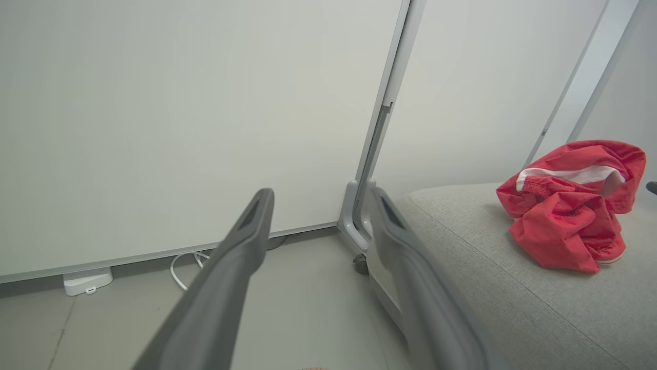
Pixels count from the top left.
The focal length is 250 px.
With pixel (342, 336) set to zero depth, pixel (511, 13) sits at 20.5 cm.
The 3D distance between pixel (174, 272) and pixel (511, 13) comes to 130.1 cm.
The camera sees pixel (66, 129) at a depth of 42.4 cm.
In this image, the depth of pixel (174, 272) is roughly 65.8 cm.
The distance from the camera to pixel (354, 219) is 93.6 cm.
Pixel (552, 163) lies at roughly 42.5 cm from the camera.
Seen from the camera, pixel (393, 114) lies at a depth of 77.2 cm.
